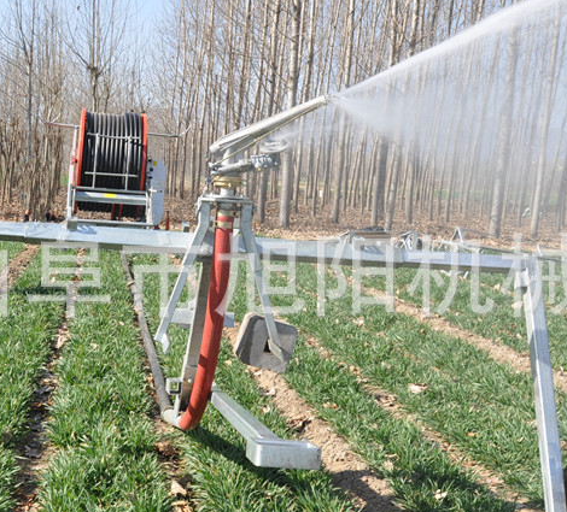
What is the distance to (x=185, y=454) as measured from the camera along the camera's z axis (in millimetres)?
4249

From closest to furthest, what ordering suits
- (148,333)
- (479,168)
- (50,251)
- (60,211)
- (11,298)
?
1. (148,333)
2. (11,298)
3. (50,251)
4. (60,211)
5. (479,168)

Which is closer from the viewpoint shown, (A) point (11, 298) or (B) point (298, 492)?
(B) point (298, 492)

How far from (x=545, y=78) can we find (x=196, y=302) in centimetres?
2378

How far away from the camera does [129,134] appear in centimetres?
884

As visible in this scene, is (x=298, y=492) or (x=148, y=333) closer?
(x=298, y=492)

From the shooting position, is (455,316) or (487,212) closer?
(455,316)

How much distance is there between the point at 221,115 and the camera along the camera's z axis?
29.0 m

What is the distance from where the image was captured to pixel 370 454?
14.3ft

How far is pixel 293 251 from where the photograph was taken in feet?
10.6

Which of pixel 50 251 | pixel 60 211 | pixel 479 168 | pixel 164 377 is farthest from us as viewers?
pixel 479 168

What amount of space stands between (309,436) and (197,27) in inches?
1011

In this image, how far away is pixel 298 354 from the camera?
6.68 m

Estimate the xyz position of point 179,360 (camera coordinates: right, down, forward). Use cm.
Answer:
(-91, 92, 611)

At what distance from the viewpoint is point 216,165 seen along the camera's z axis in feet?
11.0

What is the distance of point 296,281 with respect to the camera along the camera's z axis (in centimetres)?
1168

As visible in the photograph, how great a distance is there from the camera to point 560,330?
27.7 ft

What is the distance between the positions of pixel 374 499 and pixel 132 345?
3350mm

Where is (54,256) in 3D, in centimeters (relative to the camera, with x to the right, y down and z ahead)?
(-427, 0, 1317)

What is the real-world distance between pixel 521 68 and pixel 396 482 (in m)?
21.9

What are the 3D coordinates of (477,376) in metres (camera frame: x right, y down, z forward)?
(1.72, 1.07, 6.13)

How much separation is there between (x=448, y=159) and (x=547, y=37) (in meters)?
12.6

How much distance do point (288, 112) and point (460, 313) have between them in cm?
684
